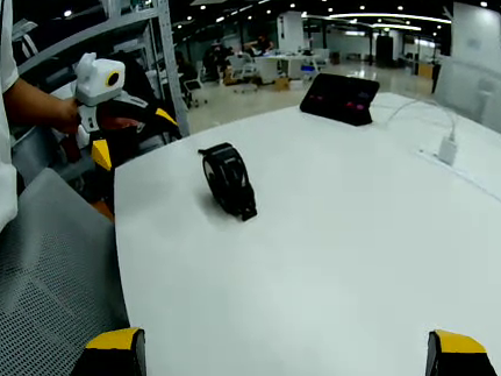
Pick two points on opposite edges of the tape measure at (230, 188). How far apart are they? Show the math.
True span ≈ 10.9 cm
Edge pixels: (216, 145), (241, 218)
Span in pixels = √((241 − 216)² + (218 − 145)²) = 77 px
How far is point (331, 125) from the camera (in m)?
0.600
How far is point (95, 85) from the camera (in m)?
0.245
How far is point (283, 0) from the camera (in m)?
4.101
